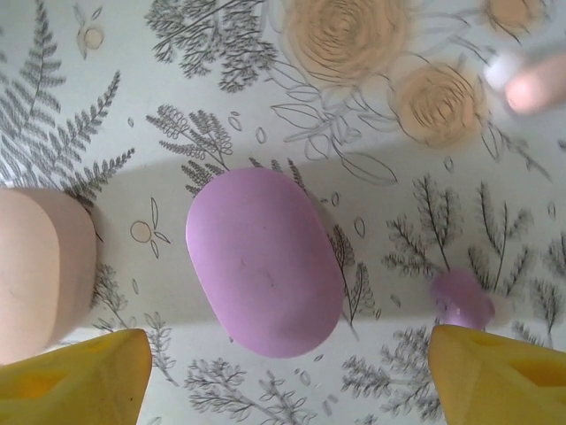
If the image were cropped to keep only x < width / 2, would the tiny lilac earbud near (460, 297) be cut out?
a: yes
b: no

a: yes

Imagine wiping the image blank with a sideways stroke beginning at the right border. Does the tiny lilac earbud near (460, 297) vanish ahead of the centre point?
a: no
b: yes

b: yes

